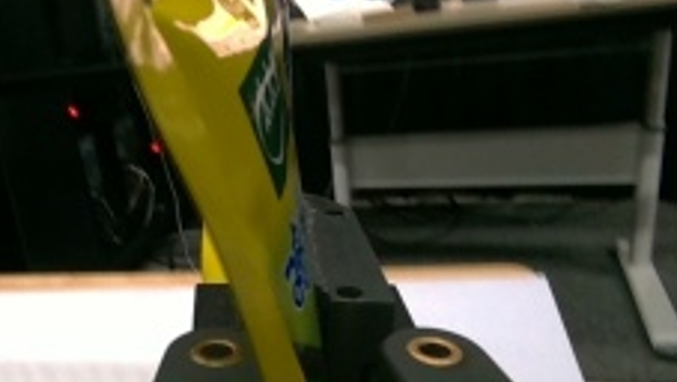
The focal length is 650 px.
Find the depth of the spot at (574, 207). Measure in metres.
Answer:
2.12 m.
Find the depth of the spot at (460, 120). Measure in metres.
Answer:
1.99 m.
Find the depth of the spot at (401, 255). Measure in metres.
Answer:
1.94 m.
